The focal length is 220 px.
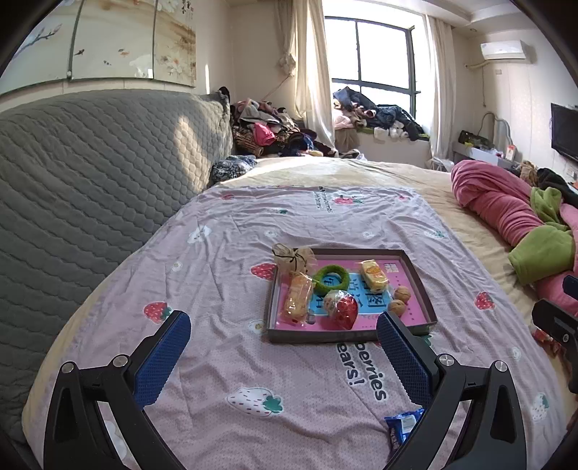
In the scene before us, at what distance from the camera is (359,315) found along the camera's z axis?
0.382 meters

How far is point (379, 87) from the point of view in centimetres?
252.0

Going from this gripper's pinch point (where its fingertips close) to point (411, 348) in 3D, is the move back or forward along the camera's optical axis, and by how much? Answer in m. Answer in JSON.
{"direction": "back", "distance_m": 0.054}

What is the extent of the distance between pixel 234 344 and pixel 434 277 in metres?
0.451

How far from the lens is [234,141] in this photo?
64.04 inches

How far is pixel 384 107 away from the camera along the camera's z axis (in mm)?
2383

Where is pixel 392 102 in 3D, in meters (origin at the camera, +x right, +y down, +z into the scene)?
(1.656, -2.247, 2.611)

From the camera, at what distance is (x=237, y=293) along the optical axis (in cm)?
44.2

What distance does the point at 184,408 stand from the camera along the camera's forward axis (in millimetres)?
231

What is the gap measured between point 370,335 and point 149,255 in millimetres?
548

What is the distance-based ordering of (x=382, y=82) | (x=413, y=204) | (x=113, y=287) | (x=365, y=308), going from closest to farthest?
(x=365, y=308) → (x=113, y=287) → (x=413, y=204) → (x=382, y=82)

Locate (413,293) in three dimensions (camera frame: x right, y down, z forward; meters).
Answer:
(0.271, 0.095, 0.409)

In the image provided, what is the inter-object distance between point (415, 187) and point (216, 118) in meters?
1.339

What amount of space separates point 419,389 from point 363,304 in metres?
0.361

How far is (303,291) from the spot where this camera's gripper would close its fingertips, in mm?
269

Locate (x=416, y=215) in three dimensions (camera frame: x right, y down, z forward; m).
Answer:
(0.470, -0.116, 0.696)

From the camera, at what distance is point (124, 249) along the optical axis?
0.567 metres

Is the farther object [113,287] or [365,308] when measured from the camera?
[113,287]

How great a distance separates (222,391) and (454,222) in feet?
2.924

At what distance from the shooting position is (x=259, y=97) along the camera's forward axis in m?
2.182

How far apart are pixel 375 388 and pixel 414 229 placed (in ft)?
1.695

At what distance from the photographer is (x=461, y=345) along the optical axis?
27.9 centimetres

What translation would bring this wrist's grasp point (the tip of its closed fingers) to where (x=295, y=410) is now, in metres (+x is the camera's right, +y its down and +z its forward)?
(0.014, 0.183, 0.110)

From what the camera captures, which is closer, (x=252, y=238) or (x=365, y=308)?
(x=365, y=308)

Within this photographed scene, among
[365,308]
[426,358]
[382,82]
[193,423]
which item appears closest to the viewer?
[426,358]

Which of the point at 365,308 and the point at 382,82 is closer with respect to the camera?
the point at 365,308

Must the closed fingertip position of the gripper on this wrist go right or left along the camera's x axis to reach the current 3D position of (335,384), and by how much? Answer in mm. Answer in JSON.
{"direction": "right", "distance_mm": 72}
